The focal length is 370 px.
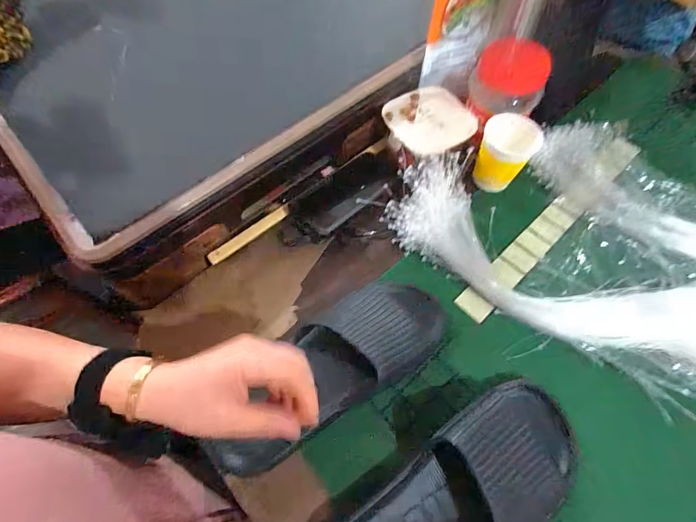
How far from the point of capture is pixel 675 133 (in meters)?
0.59

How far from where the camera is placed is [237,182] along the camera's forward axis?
0.42 meters

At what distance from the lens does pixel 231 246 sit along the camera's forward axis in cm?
47.5

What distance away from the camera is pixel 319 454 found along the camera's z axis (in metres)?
0.35

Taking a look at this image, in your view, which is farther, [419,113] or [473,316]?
[419,113]

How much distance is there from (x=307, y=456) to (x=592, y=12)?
85.1 cm

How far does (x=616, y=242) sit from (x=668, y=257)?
0.186ft

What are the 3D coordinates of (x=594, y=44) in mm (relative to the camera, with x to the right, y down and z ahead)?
(452, -397, 664)

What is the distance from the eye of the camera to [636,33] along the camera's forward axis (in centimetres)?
63.3

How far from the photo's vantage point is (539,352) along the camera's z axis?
0.40m

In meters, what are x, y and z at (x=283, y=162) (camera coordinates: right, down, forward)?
(-0.080, -0.122, 0.450)

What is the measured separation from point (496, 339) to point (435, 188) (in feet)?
0.62

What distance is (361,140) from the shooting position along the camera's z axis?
1.765 ft

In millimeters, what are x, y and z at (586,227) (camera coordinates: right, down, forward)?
(311, -44, 474)

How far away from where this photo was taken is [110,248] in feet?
1.22

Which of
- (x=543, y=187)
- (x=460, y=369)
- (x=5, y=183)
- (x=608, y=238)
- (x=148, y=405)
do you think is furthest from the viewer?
(x=5, y=183)

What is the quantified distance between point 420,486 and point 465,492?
4.0cm

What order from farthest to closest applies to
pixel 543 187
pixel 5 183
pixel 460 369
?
pixel 5 183
pixel 543 187
pixel 460 369

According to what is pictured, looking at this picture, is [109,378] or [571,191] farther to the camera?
[571,191]

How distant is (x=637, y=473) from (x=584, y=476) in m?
0.05

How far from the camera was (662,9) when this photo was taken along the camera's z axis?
593 millimetres

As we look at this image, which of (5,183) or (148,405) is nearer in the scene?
(148,405)

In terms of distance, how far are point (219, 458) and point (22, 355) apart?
7.31 inches
